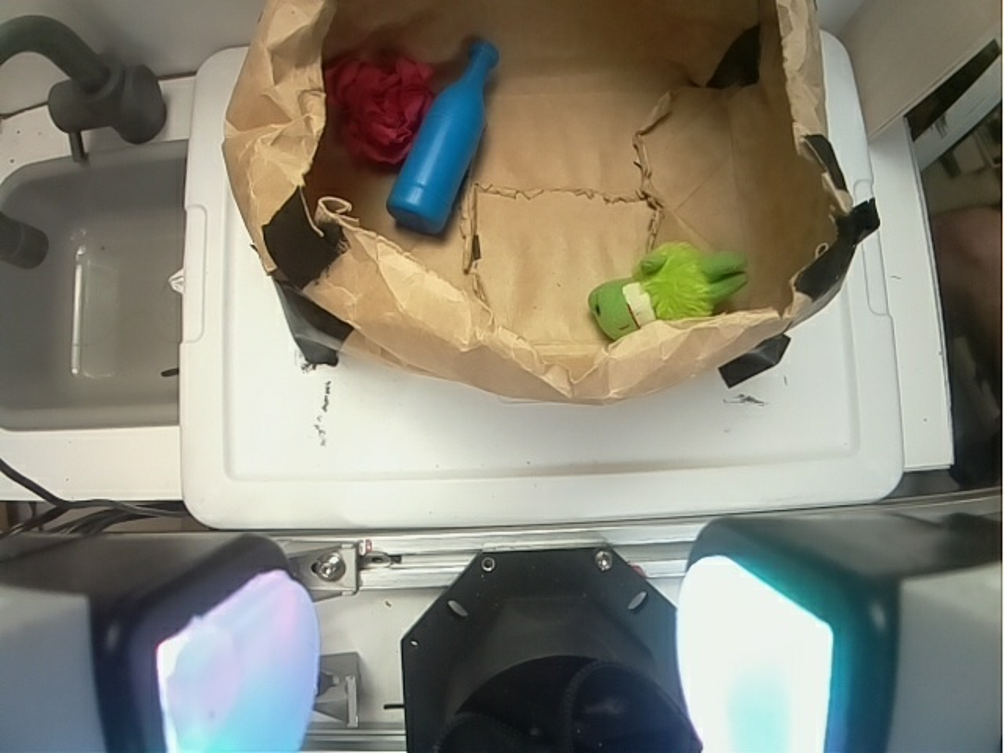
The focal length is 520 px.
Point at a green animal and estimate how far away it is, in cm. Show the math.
Position in the image: (678, 283)
Edge pixels: (590, 304), (745, 265)
Apparent size = √((745 - 590)² + (304 - 265)²) = 160 px
True size ≈ 7.8 cm
Distance = focal length · true size / apparent size = 520 · 7.8 / 160 = 25.4 cm
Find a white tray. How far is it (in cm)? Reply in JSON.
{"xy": [353, 446], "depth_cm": 29.0}
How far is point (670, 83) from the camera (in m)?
0.306
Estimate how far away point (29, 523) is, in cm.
29.1
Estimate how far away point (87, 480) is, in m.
0.295
